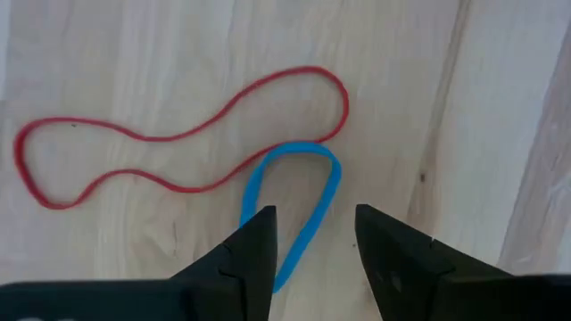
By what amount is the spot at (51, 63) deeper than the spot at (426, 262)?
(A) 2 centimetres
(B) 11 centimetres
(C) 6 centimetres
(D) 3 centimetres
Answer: C
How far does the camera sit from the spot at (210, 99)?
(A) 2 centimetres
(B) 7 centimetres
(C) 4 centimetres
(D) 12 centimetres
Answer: D
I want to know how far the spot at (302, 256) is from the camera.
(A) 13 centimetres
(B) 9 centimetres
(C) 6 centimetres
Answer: A
